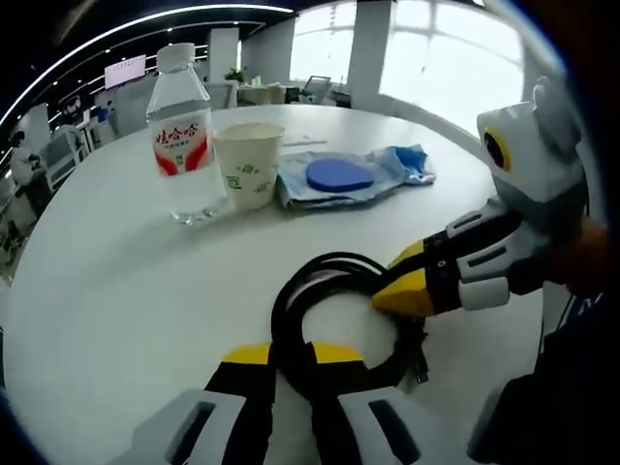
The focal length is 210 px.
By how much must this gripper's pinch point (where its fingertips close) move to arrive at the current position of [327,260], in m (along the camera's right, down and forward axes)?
(0.024, -0.037, 0.049)

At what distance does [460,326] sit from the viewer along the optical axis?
0.434 feet

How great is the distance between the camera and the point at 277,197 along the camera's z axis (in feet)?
0.78

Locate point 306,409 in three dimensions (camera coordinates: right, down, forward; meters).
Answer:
(0.002, 0.104, 0.099)

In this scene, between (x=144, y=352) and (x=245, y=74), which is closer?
(x=144, y=352)

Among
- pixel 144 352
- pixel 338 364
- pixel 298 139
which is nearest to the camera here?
pixel 338 364

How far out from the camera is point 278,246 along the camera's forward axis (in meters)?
0.19

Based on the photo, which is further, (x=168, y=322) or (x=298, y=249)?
(x=298, y=249)

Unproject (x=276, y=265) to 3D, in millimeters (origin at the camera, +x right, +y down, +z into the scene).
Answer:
(-22, 18, 172)

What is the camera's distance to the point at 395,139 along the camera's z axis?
0.47m

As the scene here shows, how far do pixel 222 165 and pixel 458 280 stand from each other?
208 mm

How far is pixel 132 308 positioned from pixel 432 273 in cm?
23.9

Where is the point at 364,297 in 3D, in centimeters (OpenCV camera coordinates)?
(5.0, 4.3, 15.6)

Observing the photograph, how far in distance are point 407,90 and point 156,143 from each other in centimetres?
286.1

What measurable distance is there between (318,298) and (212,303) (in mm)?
83

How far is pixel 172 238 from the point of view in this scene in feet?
0.61

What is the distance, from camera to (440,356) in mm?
117

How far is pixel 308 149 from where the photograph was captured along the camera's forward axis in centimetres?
34.0

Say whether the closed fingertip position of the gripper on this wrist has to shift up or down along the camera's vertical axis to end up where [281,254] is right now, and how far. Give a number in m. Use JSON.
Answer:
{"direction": "up", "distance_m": 0.042}

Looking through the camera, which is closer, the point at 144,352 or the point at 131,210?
the point at 144,352

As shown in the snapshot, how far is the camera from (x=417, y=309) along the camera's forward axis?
0.12 meters

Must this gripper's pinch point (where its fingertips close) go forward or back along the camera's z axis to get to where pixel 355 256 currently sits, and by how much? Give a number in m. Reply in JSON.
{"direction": "forward", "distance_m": 0.049}

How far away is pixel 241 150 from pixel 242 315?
0.451ft

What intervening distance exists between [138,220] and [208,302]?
0.17 m

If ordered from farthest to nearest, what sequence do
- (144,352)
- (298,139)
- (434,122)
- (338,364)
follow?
(434,122), (298,139), (144,352), (338,364)

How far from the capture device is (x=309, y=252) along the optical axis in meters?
0.18

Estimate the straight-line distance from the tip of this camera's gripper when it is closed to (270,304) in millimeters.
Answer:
32
